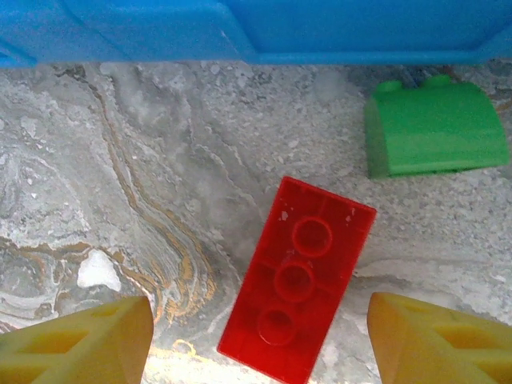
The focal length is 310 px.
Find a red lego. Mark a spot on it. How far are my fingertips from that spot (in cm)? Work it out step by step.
Where the fingertips would meet: pixel (260, 310), depth ~ 9.3 cm
Red lego: pixel (315, 231), depth ~ 10.2 cm
Forward = object depth - fingertip depth = 10.2 - 9.3 = 0.9 cm
Right of the fingertips ~ 1.8 cm
Down from the fingertips ~ -2.3 cm
Distance = sqrt(forward**2 + right**2 + down**2) = sqrt(0.9**2 + 1.8**2 + (-2.3)**2) = 3.1 cm
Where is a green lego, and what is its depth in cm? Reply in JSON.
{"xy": [440, 127], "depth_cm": 9.0}
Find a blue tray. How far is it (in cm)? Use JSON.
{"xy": [42, 31], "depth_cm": 8.9}
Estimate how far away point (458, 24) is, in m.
0.079
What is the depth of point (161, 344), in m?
0.133
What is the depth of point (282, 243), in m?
0.103
